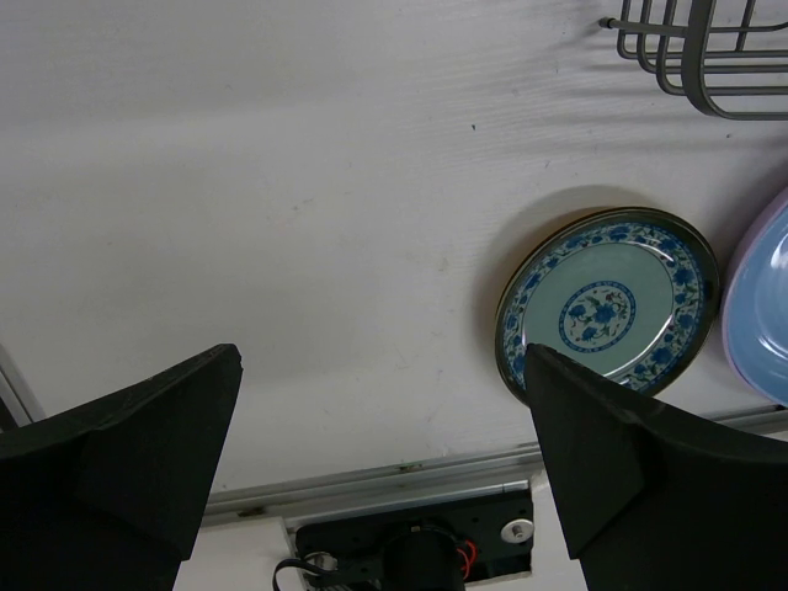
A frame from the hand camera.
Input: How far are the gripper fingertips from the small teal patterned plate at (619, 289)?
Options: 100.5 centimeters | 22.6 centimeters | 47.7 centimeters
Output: 22.6 centimeters
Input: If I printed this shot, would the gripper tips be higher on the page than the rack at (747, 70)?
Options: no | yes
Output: no
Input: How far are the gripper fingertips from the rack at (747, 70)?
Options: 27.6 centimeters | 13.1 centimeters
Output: 27.6 centimeters
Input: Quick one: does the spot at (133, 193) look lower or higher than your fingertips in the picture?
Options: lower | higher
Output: higher
